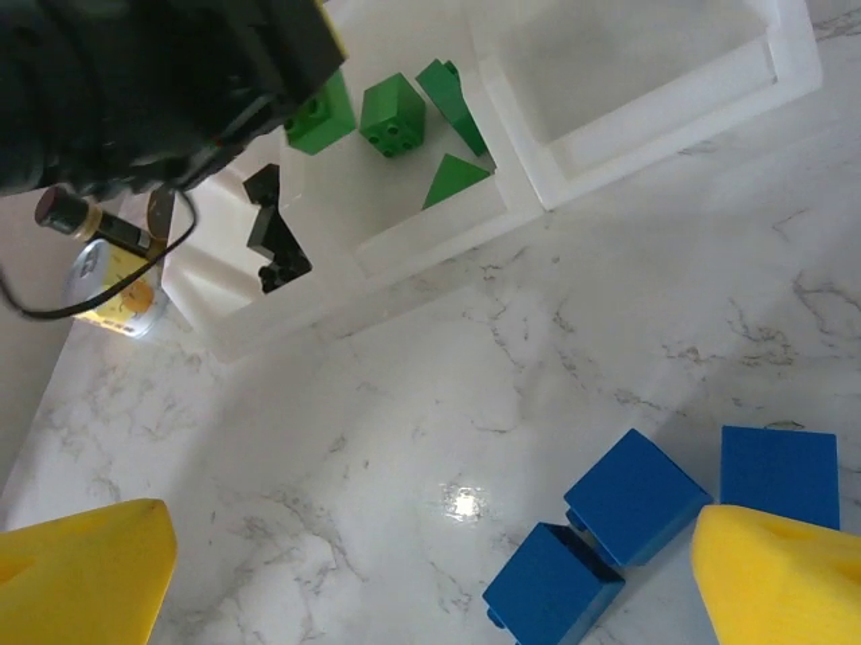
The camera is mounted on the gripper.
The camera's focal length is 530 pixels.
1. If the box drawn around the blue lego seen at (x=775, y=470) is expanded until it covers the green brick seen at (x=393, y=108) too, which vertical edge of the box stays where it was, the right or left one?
Right
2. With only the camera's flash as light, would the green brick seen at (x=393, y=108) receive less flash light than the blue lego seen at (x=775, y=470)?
Yes
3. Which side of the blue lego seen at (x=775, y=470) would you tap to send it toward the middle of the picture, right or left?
Right
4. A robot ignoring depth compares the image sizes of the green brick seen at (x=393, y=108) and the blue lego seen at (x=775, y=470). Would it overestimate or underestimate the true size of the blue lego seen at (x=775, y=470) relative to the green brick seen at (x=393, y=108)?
Overestimate
